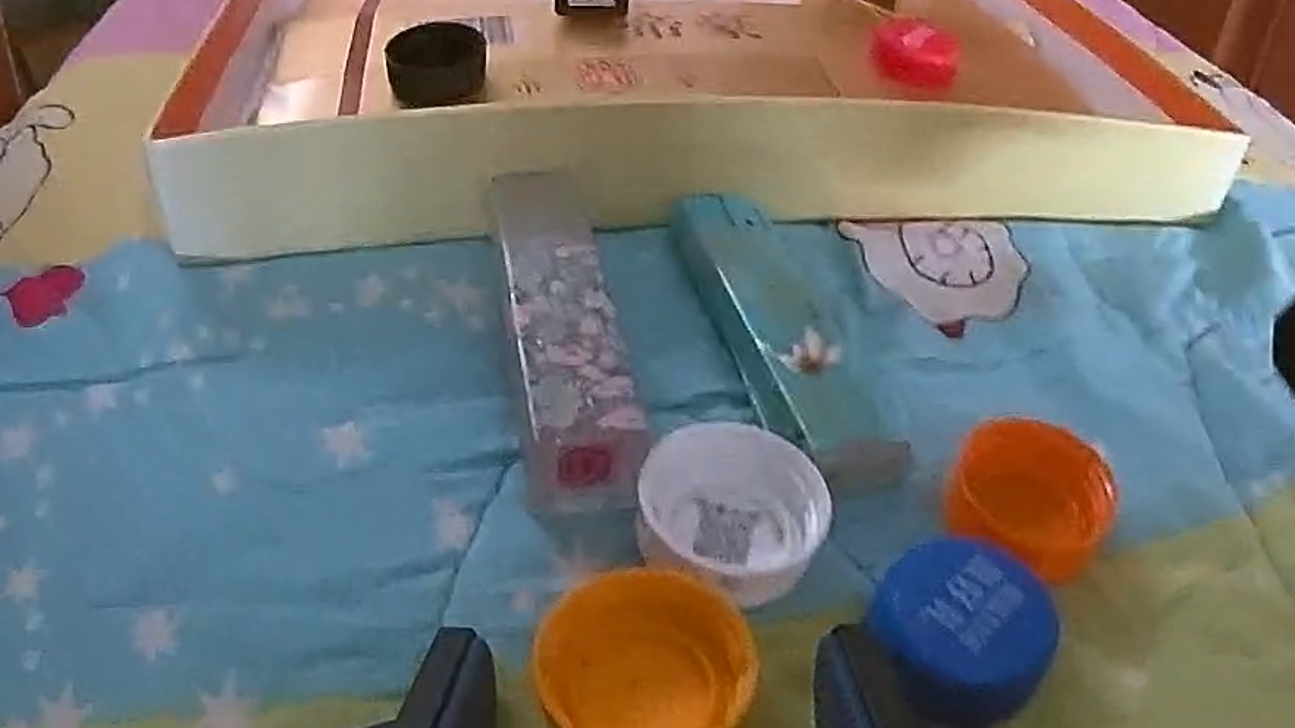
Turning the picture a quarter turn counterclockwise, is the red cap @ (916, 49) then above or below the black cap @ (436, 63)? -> above
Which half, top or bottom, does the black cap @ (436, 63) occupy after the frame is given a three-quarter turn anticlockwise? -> top
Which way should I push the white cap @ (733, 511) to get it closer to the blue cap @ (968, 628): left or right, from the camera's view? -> right
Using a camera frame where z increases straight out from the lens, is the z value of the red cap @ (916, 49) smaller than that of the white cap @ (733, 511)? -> no
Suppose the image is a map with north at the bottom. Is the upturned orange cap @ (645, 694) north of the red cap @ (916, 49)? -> yes
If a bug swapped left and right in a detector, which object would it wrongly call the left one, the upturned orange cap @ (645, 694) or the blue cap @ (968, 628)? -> the blue cap
